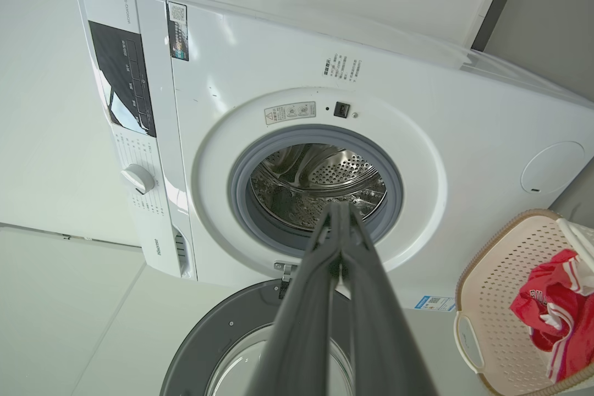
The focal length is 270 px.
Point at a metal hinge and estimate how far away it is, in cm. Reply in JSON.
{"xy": [280, 267], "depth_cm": 66.7}
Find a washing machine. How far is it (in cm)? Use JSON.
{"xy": [285, 109], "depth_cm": 42.3}
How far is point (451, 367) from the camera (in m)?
0.787
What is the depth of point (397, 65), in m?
0.365
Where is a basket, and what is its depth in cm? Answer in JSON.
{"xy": [500, 353], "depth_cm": 50.8}
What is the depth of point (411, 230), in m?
0.592
